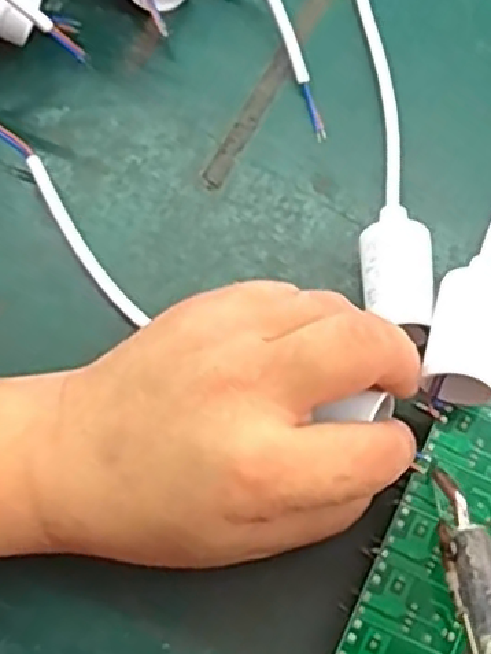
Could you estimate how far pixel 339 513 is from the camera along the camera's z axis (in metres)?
0.275

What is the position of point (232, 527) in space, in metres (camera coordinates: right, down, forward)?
(-0.003, 0.060, 0.249)

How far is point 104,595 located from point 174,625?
28 mm

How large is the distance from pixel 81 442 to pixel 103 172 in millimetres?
136

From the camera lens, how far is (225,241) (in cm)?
34.3

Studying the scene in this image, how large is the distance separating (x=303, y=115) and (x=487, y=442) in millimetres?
161

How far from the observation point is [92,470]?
0.265 meters

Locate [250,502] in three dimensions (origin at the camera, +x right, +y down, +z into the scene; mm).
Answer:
(2, 51, 244)

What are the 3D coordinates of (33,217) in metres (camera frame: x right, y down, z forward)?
(-0.085, -0.045, 0.356)

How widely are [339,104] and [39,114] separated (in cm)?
13.0

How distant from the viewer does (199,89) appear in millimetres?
368

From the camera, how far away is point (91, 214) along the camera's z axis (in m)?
0.354

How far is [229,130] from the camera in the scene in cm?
35.9

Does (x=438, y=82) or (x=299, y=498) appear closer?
(x=299, y=498)

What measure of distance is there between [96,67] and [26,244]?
0.087 meters

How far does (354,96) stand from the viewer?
1.165ft

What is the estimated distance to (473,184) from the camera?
0.338 metres

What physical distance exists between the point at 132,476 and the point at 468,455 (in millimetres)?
118

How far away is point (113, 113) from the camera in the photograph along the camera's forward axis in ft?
1.208
